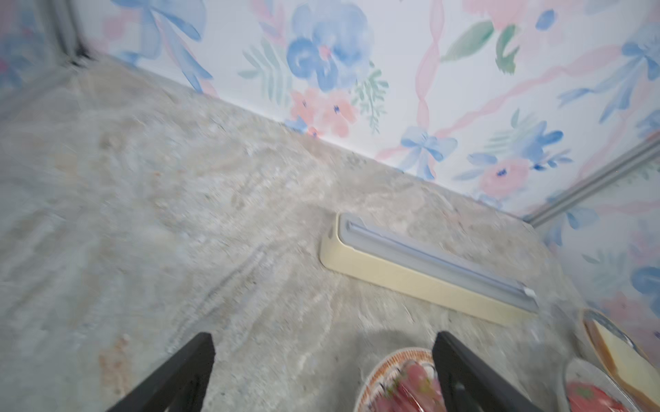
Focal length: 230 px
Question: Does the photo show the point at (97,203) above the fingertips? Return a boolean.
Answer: True

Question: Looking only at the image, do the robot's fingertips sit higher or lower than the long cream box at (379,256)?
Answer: Lower

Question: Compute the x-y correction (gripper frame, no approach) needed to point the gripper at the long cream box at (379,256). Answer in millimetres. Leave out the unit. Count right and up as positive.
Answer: (67, -89)

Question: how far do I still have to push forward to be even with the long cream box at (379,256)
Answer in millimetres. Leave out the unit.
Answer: 167

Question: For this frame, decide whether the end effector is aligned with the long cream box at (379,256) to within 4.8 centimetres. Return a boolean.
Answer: False

